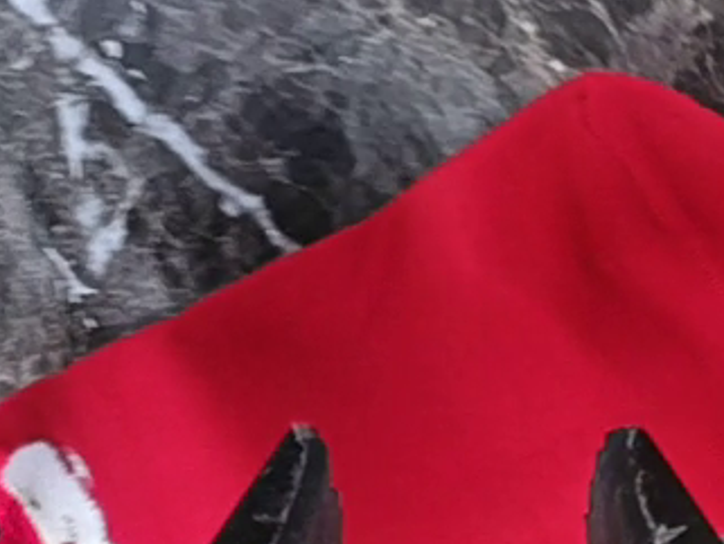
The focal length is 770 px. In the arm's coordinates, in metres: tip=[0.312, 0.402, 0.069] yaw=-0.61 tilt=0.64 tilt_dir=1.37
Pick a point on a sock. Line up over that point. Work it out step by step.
Sock: at (614, 265)
Going straight down, the gripper lands at: (555, 371)
Gap right in the picture ≈ 0.010 m
Gap up in the picture ≈ 0.018 m
Picture right, in the arm's axes = (cos(yaw), sin(yaw)) = (cos(-0.61), sin(-0.61)) = (0.820, -0.573)
Picture up, in the arm's axes = (-sin(yaw), cos(yaw)) = (0.573, 0.820)
Move = gap right * picture right + gap up * picture up = 0.010 * (0.820, -0.573) + 0.018 * (0.573, 0.820) = (0.019, 0.009) m
Target = tip + move = (0.312, 0.402) + (0.019, 0.009) = (0.331, 0.411) m
Length of the move = sqrt(0.019^2 + 0.009^2) = 0.021 m
Lined up before the move (within 0.02 m)? 0.021 >= 0.02, so no
